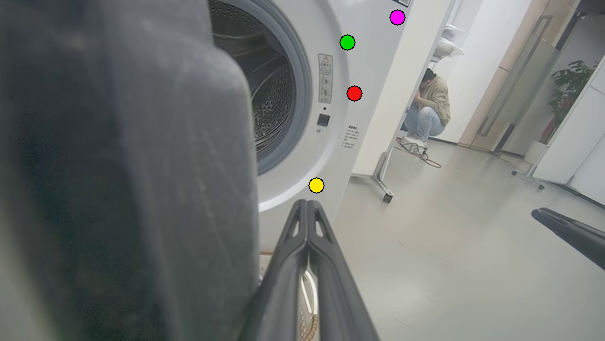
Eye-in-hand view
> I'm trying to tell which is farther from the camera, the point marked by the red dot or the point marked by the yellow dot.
The point marked by the yellow dot.
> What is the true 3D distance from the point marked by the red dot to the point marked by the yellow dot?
0.179 metres.
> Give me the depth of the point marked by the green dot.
0.348 metres.
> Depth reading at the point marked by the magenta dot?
0.343 metres.
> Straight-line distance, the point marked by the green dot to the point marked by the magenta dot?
0.083 metres.
